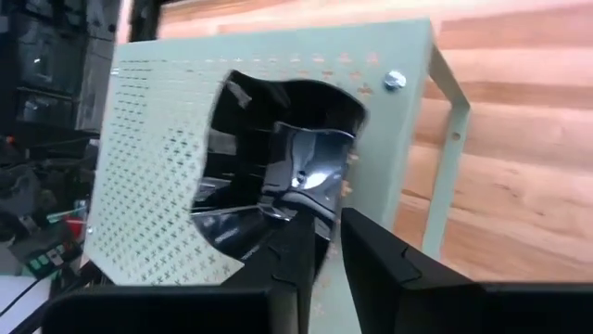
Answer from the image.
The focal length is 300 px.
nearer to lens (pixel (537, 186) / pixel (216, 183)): pixel (216, 183)
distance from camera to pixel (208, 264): 0.21 m
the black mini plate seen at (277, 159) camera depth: 0.14 m
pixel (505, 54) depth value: 0.24 m
